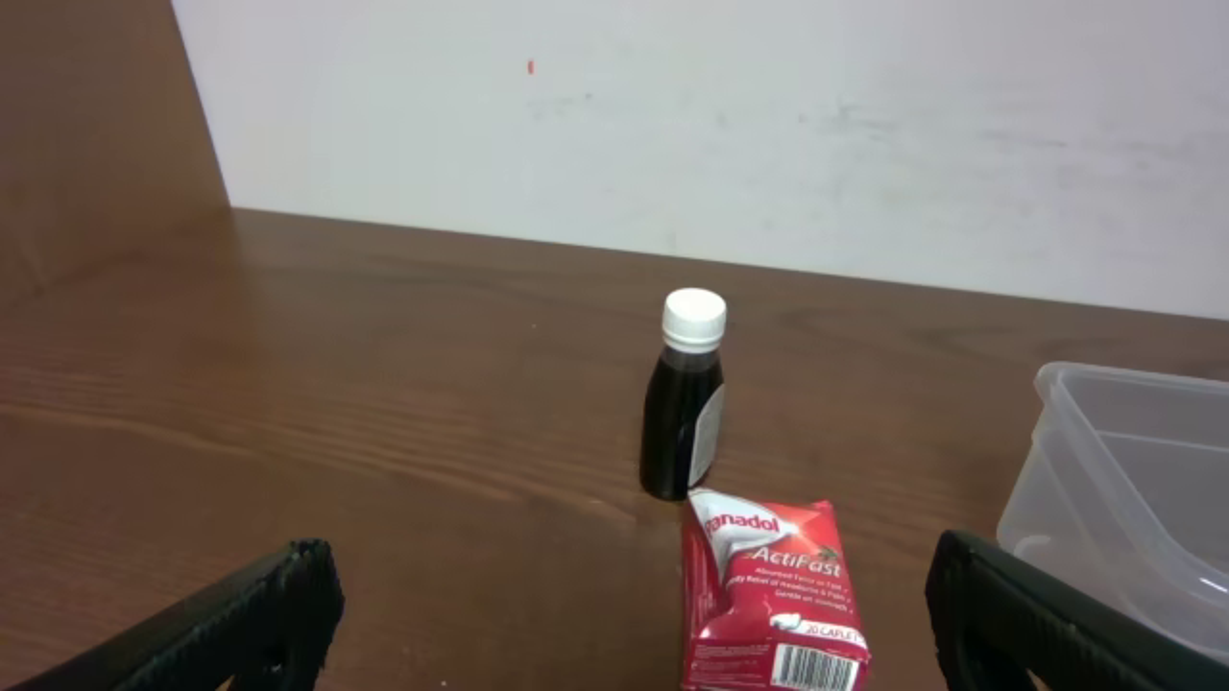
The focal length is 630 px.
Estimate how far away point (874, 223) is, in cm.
57.1
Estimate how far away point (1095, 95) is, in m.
0.487
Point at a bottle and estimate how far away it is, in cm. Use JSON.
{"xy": [684, 396], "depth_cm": 30.9}
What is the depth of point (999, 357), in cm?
48.5
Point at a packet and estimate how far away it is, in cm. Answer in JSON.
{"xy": [771, 611], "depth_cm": 23.9}
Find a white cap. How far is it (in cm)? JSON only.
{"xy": [694, 317], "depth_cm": 29.1}
